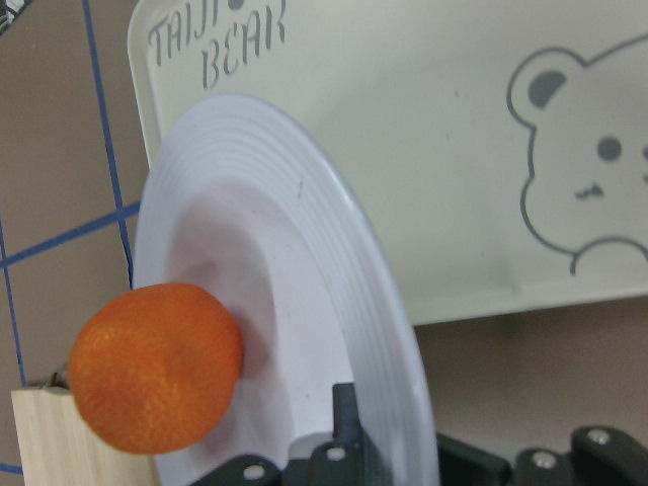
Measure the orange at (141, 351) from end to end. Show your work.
Physical size ≈ 6.4 cm
Edge pixels: (100, 310), (215, 425)
Size in pixels = √((215 - 100)² + (425 - 310)²) = 163 px
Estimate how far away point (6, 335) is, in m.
0.55
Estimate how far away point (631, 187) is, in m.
0.20
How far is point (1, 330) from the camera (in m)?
0.56
